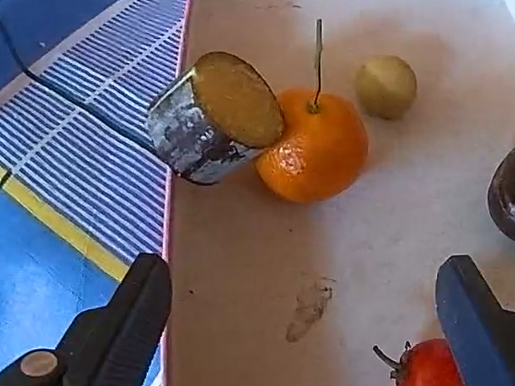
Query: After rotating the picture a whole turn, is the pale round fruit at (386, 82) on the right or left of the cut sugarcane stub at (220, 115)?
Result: right
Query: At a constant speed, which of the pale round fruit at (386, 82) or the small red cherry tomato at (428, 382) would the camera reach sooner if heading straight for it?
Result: the small red cherry tomato
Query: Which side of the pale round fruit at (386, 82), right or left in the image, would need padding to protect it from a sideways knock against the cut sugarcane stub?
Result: left
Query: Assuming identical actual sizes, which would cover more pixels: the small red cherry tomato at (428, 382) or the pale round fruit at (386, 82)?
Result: the small red cherry tomato
